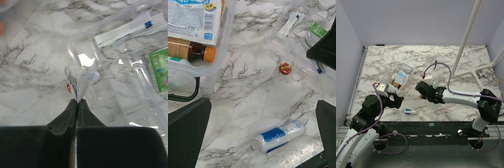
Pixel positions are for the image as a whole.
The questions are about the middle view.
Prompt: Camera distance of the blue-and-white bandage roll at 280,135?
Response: I'd estimate 30.8 centimetres.

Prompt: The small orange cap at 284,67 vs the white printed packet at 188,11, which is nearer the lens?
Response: Going with the white printed packet.

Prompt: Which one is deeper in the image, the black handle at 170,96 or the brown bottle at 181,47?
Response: My answer is the brown bottle.

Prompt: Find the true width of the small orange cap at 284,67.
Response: Best guess: 2.7 centimetres.

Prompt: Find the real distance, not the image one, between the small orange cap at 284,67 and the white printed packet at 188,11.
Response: Looks like 20.7 centimetres.

